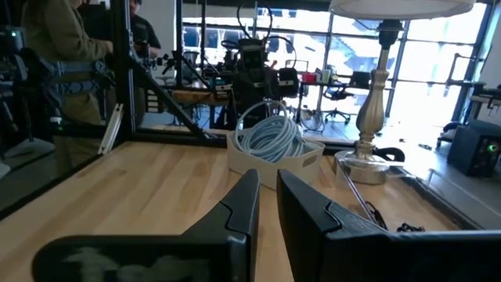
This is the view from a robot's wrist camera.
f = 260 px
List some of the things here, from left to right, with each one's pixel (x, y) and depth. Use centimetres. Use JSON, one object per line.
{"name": "beige storage bin", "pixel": [306, 167], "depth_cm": 50.8}
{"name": "black office chair", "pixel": [358, 80], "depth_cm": 372.6}

